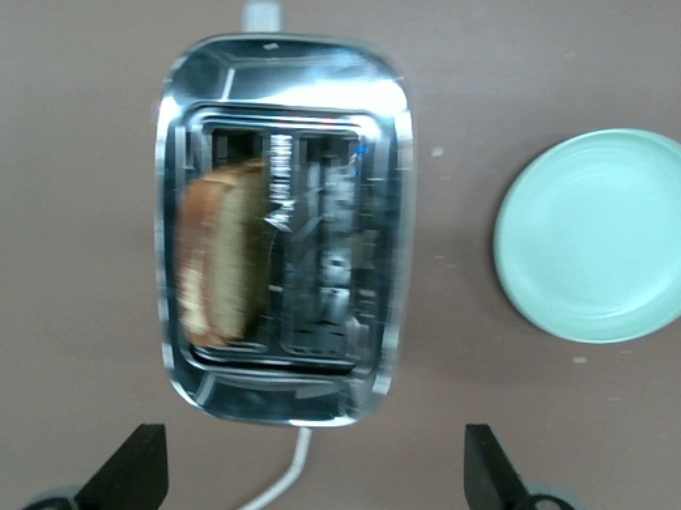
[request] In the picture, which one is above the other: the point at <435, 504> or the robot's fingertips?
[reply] The robot's fingertips
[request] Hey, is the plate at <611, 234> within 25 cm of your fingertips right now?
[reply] No
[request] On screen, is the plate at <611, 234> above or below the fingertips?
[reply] Above
